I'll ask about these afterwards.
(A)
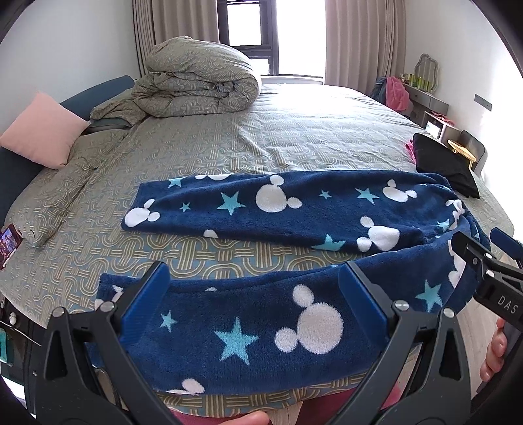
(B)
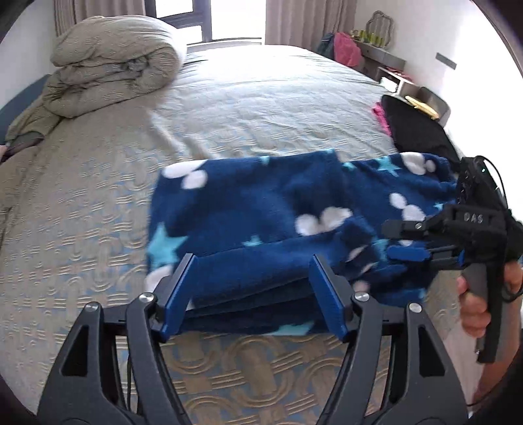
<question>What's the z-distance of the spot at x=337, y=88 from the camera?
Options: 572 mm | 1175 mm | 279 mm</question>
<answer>572 mm</answer>
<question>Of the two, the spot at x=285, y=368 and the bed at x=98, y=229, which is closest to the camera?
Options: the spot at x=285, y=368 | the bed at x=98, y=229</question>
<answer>the spot at x=285, y=368</answer>
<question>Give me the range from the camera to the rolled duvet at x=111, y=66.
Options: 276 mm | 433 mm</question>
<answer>433 mm</answer>
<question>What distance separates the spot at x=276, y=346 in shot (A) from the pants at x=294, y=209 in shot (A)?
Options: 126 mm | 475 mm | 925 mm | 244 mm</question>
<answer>244 mm</answer>
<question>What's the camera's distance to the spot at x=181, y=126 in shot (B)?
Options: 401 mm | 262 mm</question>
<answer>401 mm</answer>
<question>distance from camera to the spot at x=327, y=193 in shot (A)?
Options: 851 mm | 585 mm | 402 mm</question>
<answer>402 mm</answer>
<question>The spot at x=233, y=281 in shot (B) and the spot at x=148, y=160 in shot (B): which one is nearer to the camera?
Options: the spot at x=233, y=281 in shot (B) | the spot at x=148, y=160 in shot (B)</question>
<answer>the spot at x=233, y=281 in shot (B)</answer>
